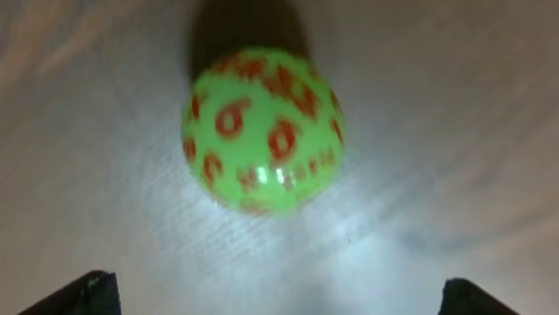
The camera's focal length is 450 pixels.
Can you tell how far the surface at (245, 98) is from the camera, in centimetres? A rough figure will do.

about 16 cm

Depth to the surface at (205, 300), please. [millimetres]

about 267 mm

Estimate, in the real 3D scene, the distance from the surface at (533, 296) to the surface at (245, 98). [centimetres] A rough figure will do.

about 25 cm

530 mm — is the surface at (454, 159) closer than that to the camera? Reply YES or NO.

YES

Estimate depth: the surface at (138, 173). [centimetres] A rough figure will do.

about 23 cm

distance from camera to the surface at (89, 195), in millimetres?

about 227 mm

